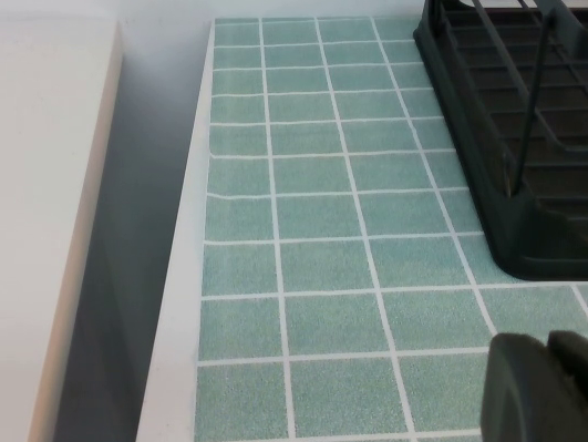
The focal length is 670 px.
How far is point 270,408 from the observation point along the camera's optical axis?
281 mm

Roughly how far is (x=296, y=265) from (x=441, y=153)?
5.52 inches

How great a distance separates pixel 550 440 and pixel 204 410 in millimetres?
217

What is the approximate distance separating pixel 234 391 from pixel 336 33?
370 mm

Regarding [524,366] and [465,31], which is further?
[465,31]

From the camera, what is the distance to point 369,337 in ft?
1.021

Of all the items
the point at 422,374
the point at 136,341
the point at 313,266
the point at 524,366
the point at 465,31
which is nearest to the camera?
the point at 524,366

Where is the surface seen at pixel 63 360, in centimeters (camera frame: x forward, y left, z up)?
(33.7, 11.5, -7.0)

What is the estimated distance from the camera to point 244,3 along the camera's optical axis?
0.589m

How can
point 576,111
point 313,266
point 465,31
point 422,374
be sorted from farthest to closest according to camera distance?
point 465,31 > point 576,111 > point 313,266 > point 422,374

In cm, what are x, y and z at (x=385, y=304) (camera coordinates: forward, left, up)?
(32.7, -4.4, -4.0)

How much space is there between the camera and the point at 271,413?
27.9cm

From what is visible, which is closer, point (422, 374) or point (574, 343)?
point (574, 343)

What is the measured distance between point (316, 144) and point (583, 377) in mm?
349

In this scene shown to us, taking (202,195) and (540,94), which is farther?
(540,94)

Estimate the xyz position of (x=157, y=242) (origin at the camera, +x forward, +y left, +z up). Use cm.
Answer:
(75.5, 15.3, -2.4)

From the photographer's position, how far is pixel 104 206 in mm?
723

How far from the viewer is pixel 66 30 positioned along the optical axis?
1.930 ft

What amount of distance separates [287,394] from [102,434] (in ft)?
2.367

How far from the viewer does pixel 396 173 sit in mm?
413

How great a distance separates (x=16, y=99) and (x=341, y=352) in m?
0.333

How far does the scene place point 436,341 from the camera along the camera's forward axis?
30.9 cm

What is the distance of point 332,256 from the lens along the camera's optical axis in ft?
1.160
